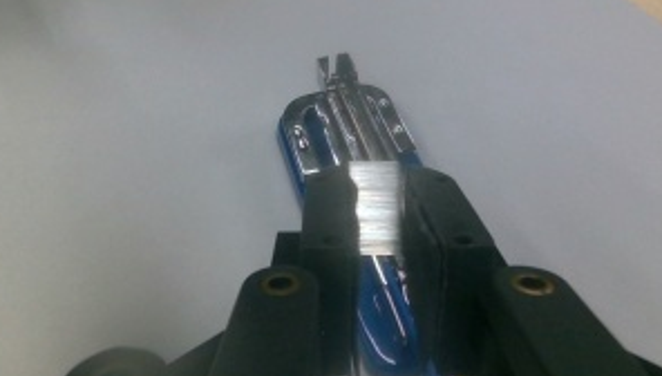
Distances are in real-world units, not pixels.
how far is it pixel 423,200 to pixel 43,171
20.7 cm.
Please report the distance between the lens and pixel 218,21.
29.3 cm.
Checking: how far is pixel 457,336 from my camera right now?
7.6 cm.
